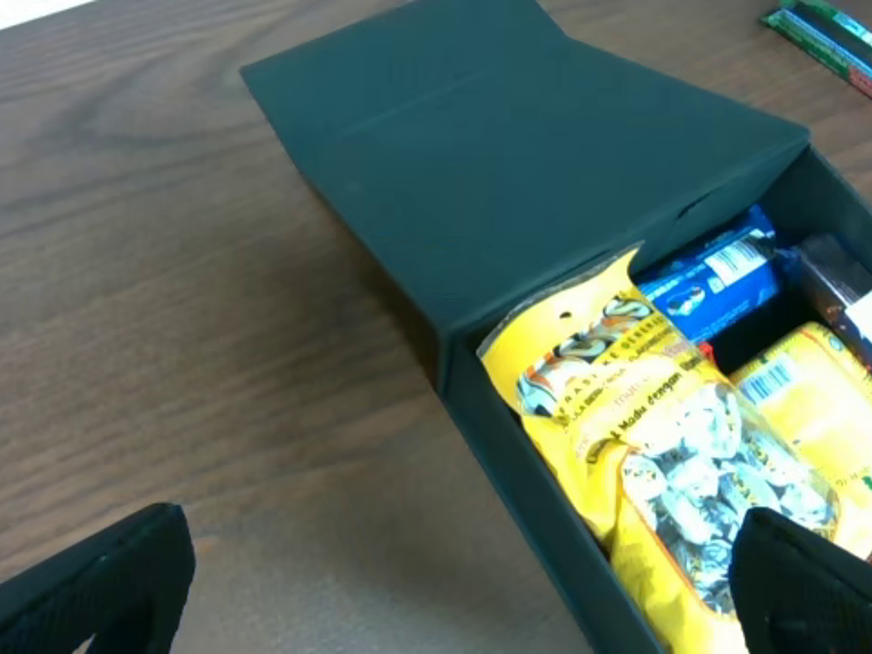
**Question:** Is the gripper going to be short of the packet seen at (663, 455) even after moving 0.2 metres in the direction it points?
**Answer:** no

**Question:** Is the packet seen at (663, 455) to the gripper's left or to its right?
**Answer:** right

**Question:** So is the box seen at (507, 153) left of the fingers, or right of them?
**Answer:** right

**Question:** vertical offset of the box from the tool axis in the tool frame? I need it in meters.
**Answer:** 0.020 metres up

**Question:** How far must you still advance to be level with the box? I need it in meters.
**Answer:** around 0.236 metres

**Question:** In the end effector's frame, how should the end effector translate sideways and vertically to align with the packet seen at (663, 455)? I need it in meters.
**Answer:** 0.079 metres right, 0.070 metres down

